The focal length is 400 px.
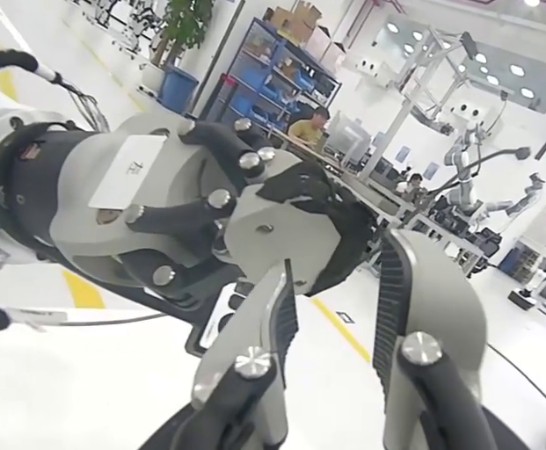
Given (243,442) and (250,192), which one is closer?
(243,442)

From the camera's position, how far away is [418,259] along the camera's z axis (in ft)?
0.319

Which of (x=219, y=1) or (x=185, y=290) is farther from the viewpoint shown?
(x=219, y=1)

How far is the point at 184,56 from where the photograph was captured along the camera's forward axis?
5729 mm

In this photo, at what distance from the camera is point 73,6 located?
21.619 feet

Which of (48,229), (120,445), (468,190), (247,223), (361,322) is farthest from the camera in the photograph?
(468,190)

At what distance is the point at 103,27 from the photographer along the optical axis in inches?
252.33

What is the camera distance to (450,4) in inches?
259.12

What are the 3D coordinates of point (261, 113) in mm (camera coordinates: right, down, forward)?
(-88, -1406, 5325)

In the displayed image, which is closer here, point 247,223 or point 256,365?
point 256,365

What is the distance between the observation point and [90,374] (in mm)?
449

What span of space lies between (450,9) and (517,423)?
21.982ft

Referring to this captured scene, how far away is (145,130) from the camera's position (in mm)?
190

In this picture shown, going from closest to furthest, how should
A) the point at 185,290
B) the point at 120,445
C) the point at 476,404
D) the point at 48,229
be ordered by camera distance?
1. the point at 476,404
2. the point at 185,290
3. the point at 48,229
4. the point at 120,445

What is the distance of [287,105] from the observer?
5220mm

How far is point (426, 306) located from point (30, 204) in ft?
0.569

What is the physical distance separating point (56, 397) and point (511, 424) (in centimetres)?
300.4

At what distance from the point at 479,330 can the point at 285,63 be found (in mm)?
5538

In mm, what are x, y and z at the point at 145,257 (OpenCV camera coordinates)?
(-47, 13, 158)

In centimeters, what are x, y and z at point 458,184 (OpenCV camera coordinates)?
(195.0, -41.6, 386.9)

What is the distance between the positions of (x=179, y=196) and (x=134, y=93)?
5423 millimetres

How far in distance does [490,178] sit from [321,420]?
5.477 m

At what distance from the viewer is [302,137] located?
4434 millimetres
